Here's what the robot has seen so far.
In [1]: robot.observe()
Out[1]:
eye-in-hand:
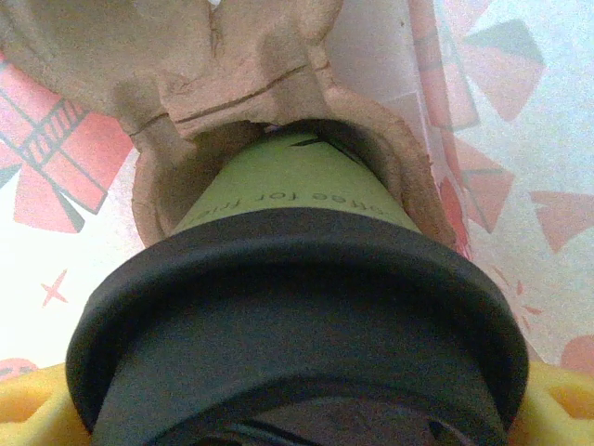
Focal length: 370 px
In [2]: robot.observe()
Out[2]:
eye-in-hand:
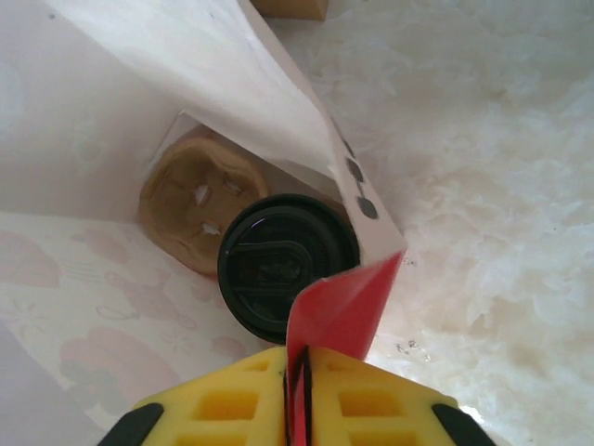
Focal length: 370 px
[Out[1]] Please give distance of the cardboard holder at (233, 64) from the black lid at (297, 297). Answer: 0.091 m
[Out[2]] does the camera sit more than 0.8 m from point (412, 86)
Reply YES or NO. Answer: NO
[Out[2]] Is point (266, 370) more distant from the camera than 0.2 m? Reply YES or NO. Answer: NO
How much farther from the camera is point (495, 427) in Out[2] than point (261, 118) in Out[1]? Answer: 0.169 m
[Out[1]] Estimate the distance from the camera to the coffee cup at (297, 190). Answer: 0.082 m
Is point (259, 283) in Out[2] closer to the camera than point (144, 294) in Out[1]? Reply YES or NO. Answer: NO
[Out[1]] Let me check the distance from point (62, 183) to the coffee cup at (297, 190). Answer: 0.137 m
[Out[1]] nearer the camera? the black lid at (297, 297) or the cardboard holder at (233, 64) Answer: the black lid
